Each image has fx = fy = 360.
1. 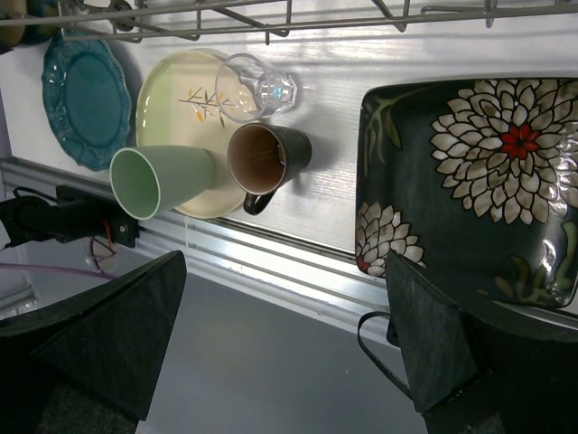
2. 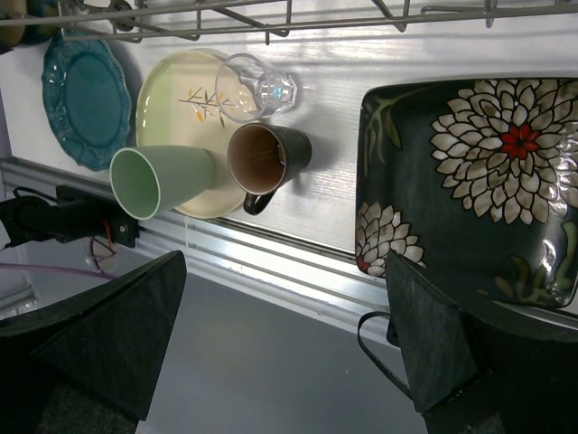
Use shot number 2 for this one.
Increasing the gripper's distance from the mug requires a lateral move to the right.
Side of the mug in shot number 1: left.
